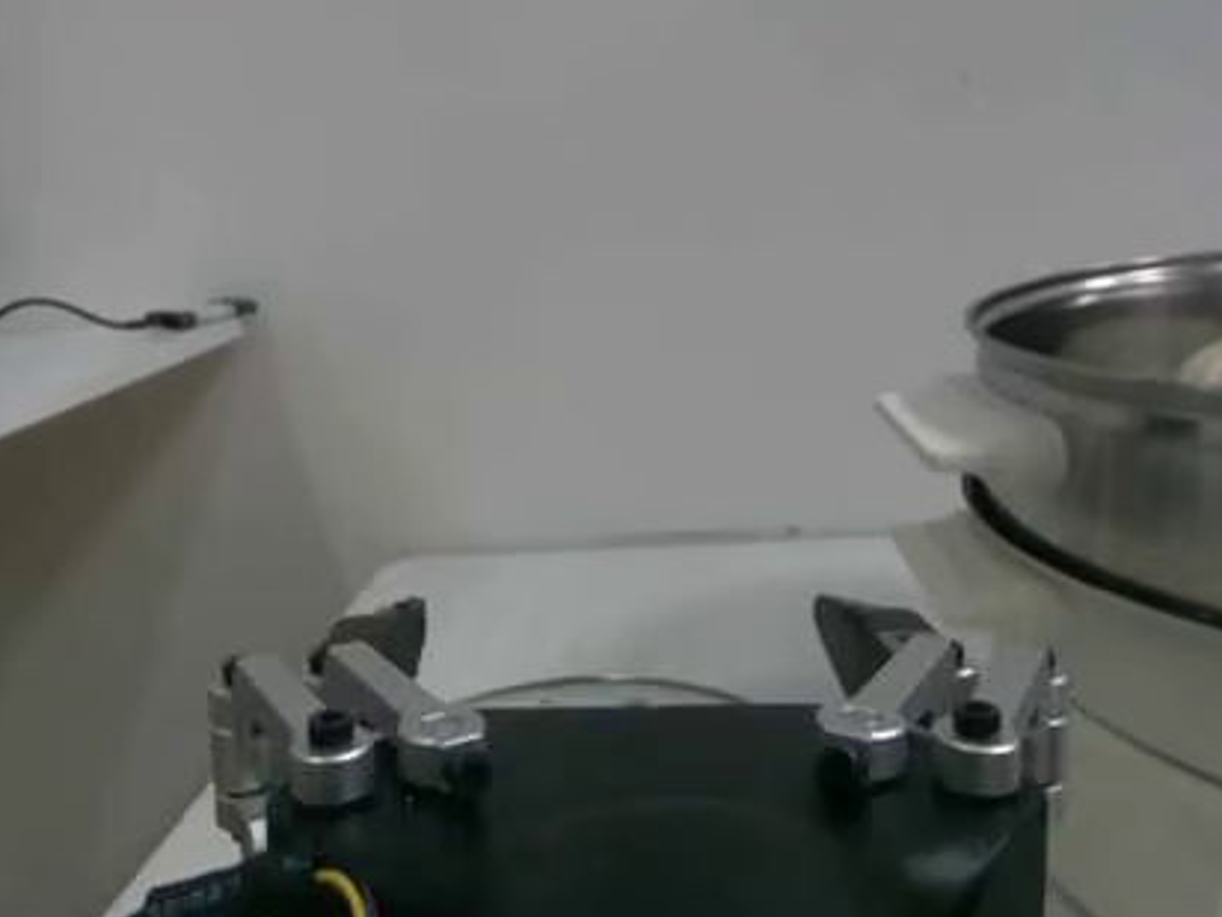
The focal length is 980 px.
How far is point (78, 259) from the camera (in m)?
0.767
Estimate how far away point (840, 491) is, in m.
0.731
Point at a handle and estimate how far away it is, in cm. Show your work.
Location: (974, 434)
Opposite edges: (880, 412), (1062, 440)
Apparent size = √((1062 − 880)² + (440 − 412)²) = 184 px
True size ≈ 6.8 cm
Distance = focal length × true size / apparent size = 980 × 6.8 / 184 = 36.2 cm
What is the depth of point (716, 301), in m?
0.709
